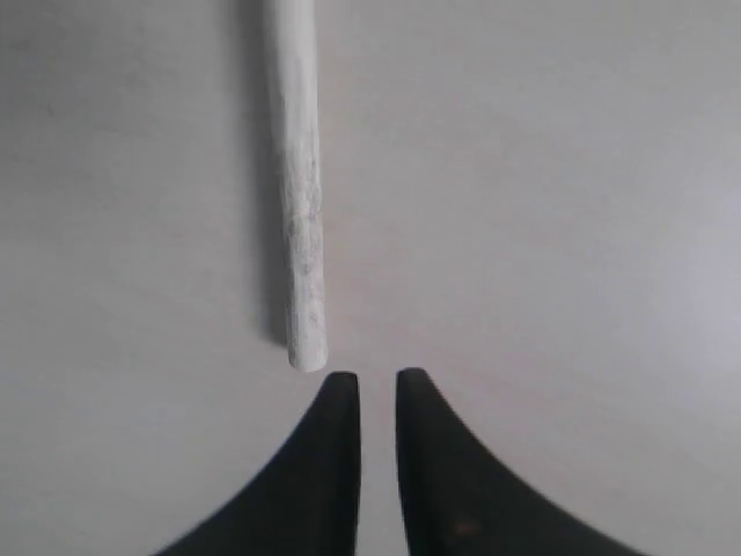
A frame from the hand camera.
- the drumstick offset from gripper (L/R) (inches): 0.8 to the left
- approach-axis distance from the jaw tips to the drumstick (inches): 2.7
- the drumstick vertical displacement from TCP boresight, wrist camera (inches): 1.3 up
